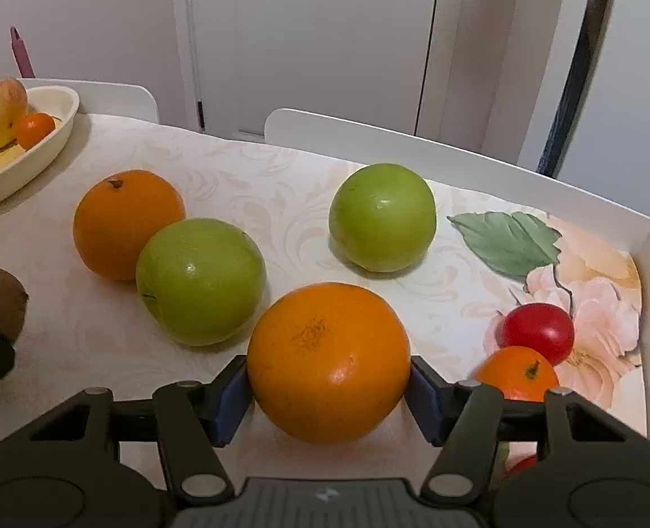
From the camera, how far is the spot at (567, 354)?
6.4 in

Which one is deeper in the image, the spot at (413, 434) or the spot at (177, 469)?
the spot at (413, 434)

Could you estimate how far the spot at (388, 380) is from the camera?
4.6 in

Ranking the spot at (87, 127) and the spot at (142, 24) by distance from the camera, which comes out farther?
the spot at (142, 24)

